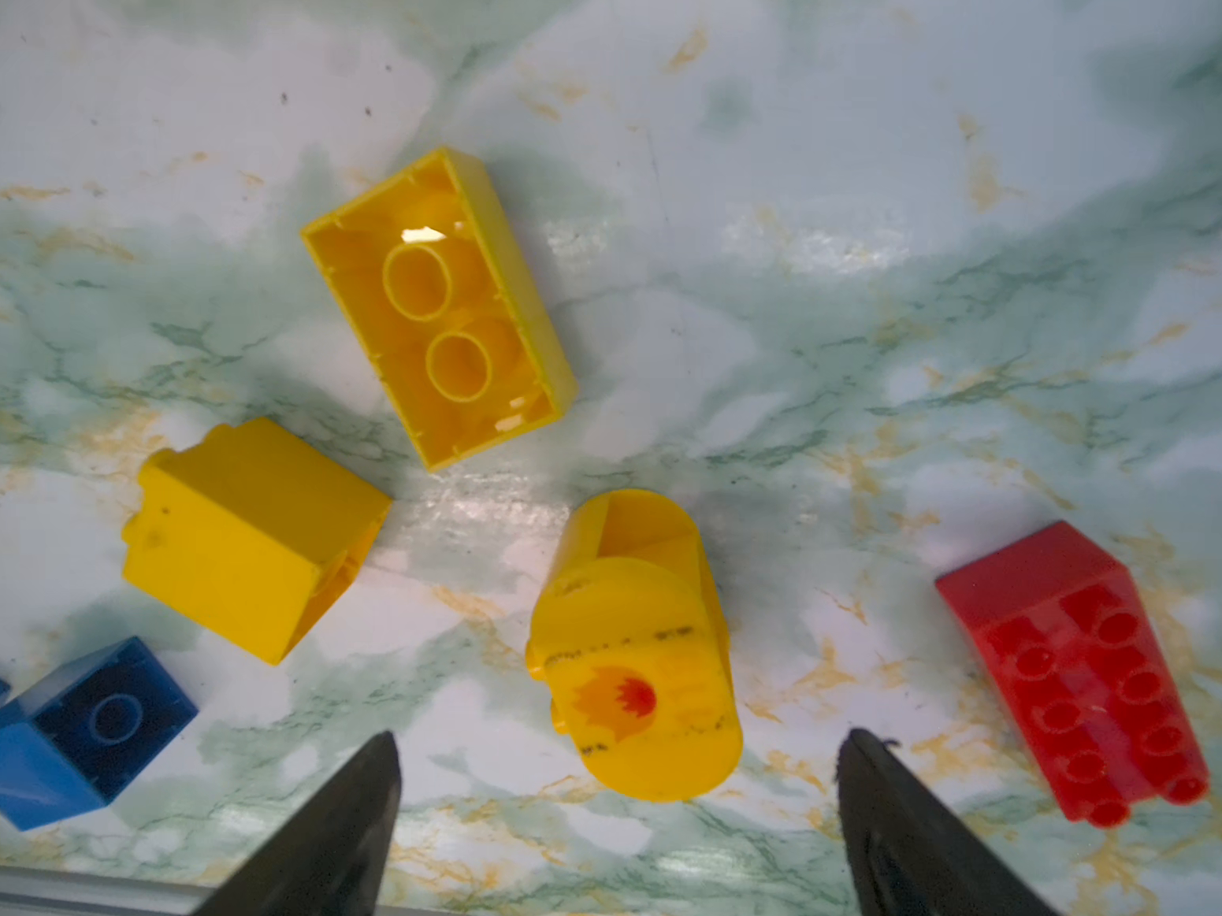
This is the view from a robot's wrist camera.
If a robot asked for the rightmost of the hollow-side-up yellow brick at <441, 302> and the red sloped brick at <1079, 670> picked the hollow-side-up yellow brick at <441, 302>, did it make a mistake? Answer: yes
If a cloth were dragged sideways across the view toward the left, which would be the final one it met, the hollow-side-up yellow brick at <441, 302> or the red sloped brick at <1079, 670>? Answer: the hollow-side-up yellow brick
